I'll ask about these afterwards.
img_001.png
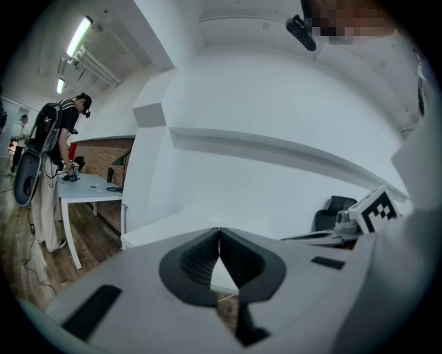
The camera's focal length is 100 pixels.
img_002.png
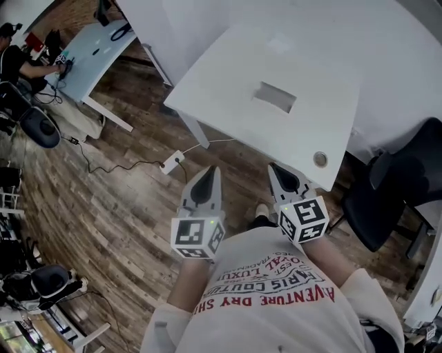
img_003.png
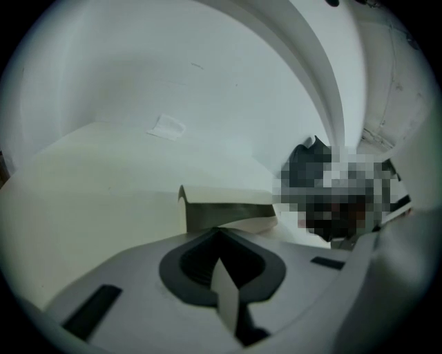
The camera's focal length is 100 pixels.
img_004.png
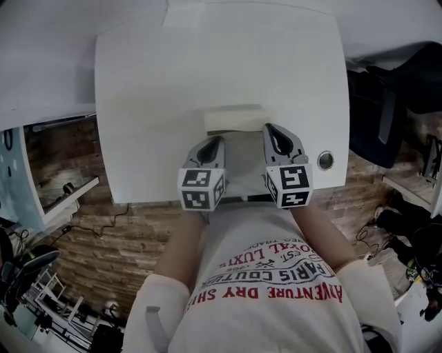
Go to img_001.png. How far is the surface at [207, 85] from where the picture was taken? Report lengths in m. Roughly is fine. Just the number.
0.83
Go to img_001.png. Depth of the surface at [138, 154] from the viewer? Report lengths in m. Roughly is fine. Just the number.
0.84
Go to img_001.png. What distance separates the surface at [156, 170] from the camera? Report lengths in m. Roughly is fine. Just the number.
0.81
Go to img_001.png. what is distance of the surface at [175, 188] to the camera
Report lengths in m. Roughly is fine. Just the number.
0.94
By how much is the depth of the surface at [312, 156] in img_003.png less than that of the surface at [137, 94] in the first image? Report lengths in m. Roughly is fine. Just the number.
0.41
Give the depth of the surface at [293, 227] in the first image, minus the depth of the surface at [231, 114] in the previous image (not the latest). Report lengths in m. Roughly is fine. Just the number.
0.33
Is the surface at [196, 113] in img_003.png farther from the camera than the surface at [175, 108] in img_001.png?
No.
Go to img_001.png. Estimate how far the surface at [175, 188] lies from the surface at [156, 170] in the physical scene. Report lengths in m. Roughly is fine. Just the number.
0.24
